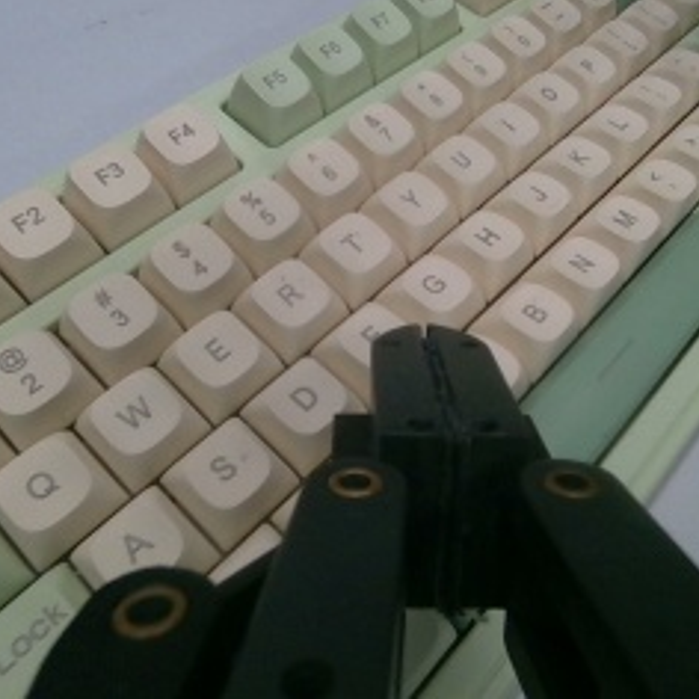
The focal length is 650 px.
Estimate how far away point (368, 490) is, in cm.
7.0
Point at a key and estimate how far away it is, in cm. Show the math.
Position in the image: (291, 306)
Edge pixels: (260, 336), (321, 279)
Apparent size = √((321 - 260)² + (336 - 279)²) = 83 px
True size ≈ 1.7 cm
Depth = focal length × true size / apparent size = 650 × 1.7 / 83 = 13.3 cm
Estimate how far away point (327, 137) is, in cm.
15.0
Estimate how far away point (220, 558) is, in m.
0.107
